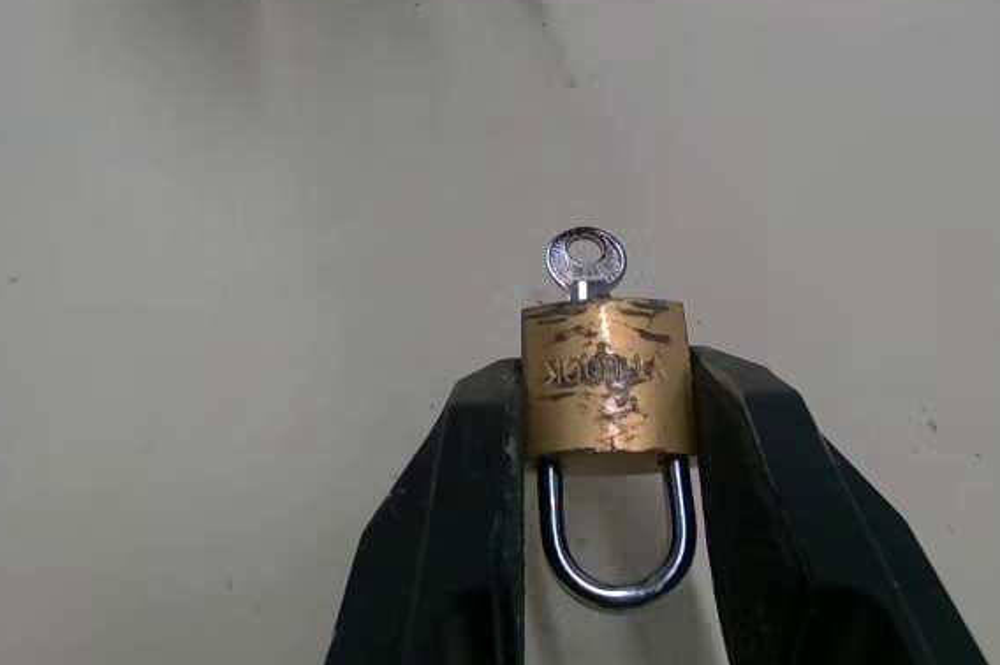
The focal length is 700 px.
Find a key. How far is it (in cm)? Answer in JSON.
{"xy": [585, 263], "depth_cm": 11.1}
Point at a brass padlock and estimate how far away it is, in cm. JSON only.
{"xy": [606, 380], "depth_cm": 9.1}
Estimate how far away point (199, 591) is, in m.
0.098
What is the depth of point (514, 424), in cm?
8.2
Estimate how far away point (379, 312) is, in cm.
12.5
